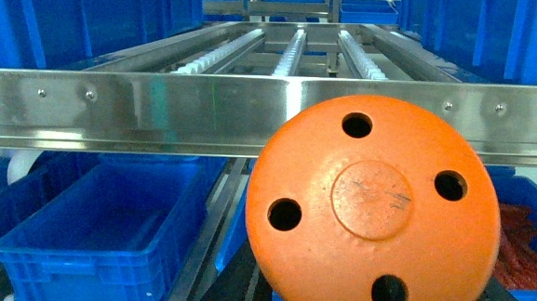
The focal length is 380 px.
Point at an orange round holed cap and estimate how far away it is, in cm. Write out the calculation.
Location: (373, 221)
Endpoints: (247, 219), (499, 219)
Size in the image = 499 − 247 = 252 px
Physical size ≈ 4.5 cm
Distance from the camera = focal length × physical size / size in the image = 380 × 4.5 / 252 = 6.8 cm
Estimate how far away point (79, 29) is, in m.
0.526
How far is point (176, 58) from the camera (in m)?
0.745
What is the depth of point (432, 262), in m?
0.064
